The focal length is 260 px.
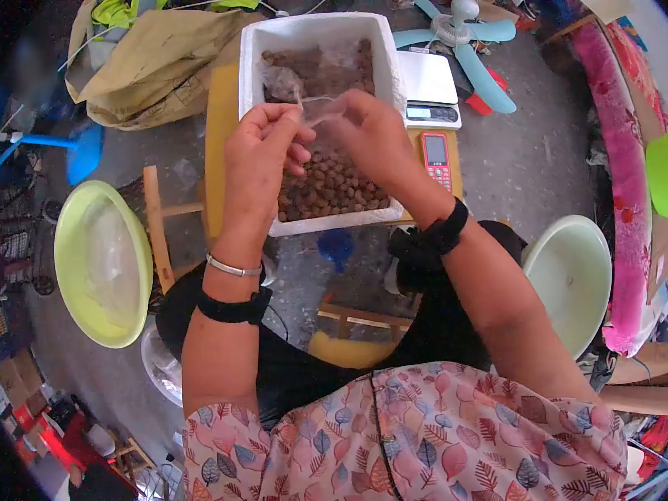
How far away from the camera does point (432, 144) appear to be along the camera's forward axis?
450mm

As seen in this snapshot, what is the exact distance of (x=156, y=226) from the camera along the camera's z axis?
1.408 ft

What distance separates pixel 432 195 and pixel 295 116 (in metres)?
0.163

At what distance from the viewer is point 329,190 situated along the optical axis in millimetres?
415

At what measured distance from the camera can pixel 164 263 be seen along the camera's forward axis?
443 millimetres

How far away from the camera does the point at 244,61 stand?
0.854 feet

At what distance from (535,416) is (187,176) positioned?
972 mm

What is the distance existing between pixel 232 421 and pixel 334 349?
11.16 inches

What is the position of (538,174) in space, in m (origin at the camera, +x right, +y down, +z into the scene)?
(0.870, -0.329, 0.798)

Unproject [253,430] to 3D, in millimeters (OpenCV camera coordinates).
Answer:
(-94, 198, 221)

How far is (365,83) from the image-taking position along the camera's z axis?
353 millimetres

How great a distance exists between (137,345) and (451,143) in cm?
111.4

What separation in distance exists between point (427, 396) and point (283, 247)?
617 mm

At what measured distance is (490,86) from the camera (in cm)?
56.2

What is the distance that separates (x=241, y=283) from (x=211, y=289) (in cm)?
3.3

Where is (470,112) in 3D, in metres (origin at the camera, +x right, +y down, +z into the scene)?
(0.491, -0.511, 0.741)

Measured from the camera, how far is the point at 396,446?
179mm

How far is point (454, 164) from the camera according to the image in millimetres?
452
